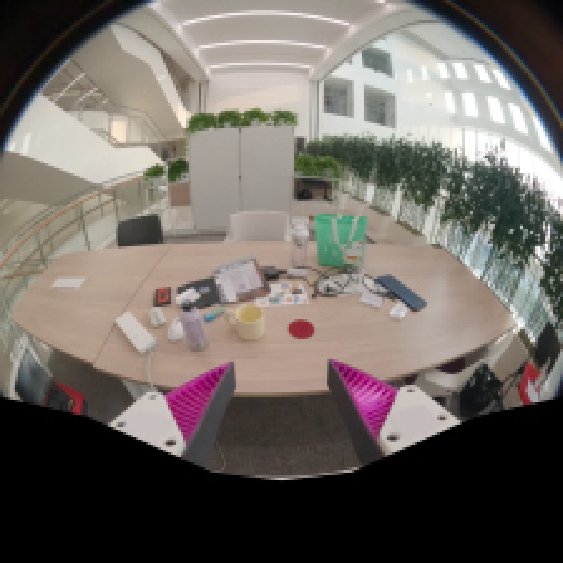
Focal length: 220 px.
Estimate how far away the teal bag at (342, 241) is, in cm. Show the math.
Actual size ≈ 24.0 cm
Edge pixels: (317, 241), (365, 241)
Size in pixels = 365 - 317 = 48 px
Depth = focal length · actual size / size in pixels = 220 · 24.0 / 48 = 110.0 cm
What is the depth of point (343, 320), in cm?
78.8
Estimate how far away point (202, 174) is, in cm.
284.0
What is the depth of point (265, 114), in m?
2.554
